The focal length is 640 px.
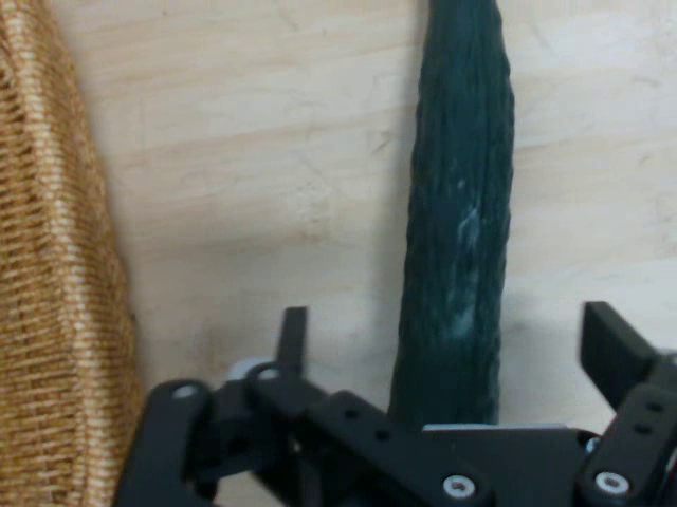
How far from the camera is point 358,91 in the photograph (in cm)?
26.3

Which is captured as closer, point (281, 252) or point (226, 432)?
point (226, 432)

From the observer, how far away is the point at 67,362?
262 mm

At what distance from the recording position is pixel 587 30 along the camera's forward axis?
251 mm

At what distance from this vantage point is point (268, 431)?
134mm

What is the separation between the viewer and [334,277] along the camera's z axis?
25.6cm

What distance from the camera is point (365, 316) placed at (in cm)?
25.2

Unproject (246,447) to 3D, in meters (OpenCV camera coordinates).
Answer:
(-0.019, 0.041, 0.135)

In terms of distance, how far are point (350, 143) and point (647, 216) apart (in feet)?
0.382

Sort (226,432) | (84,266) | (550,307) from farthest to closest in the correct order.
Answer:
(550,307) > (84,266) > (226,432)

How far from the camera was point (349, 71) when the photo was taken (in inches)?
10.44

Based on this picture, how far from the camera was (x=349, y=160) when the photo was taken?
10.26 inches

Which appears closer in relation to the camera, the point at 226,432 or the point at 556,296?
the point at 226,432

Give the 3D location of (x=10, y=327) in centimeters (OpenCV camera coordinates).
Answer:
(-13.6, 3.1, 26.7)

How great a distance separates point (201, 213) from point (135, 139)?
0.045 metres

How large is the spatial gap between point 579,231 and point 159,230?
6.63 inches

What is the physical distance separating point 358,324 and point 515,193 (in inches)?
3.14

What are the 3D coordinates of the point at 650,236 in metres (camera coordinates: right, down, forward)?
(0.115, -0.006, 0.239)

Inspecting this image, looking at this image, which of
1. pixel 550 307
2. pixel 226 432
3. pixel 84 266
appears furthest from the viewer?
pixel 550 307

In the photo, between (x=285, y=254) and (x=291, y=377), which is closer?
(x=291, y=377)

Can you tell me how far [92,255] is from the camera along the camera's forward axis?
203 mm

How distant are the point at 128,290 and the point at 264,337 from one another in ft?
0.202

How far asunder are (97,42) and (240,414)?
0.706ft
